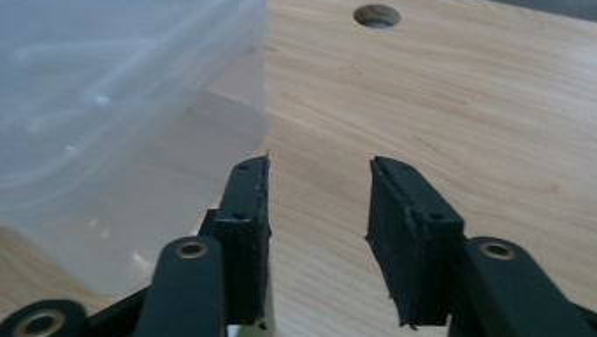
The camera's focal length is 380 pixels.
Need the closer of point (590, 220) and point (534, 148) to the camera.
Point (590, 220)

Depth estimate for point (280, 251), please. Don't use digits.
Two hundred thirty-four millimetres

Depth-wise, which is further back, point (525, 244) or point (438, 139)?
Point (438, 139)

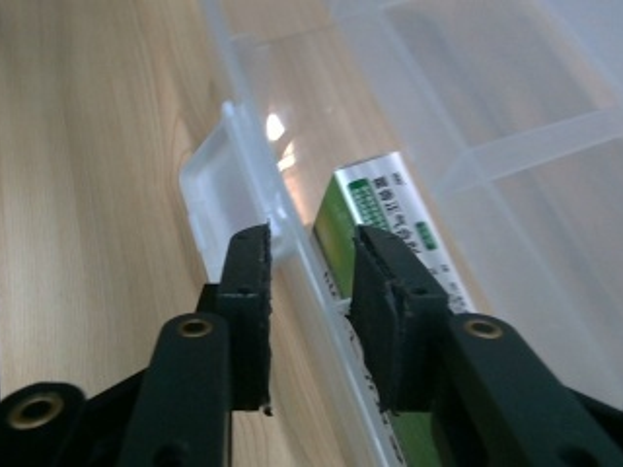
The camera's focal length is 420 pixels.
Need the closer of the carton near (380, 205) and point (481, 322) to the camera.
Point (481, 322)

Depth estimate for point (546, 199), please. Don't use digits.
Two hundred eighty-four millimetres

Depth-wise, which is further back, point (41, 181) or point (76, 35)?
Point (76, 35)

